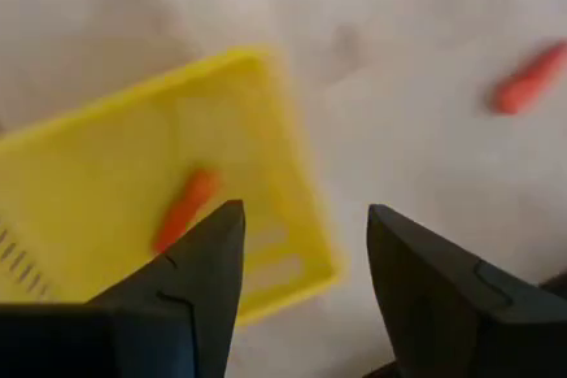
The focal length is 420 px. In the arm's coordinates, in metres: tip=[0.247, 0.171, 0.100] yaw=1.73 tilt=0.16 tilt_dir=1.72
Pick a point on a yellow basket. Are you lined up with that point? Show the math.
Yellow basket: at (244, 105)
Where the gripper would land: (274, 140)
Offset right in the picture ≈ -0.007 m
Offset up in the picture ≈ 0.001 m
Picture right, in the arm's axes = (cos(yaw), sin(yaw)) = (cos(1.73), sin(1.73)) = (-0.159, 0.987)
Picture up, in the arm's axes = (-sin(yaw), cos(yaw)) = (-0.987, -0.159)
Move = offset right × picture right + offset up × picture up = -0.007 × (-0.159, 0.987) + 0.001 × (-0.987, -0.159) = (0.000, -0.007) m
Goal = tip + move = (0.247, 0.171) + (0.000, -0.007) = (0.247, 0.164) m
Length of the move = √(0.000² + (-0.007)²) = 0.007 m
Lined up (within 0.02 m)? 0.007 < 0.02, so yes
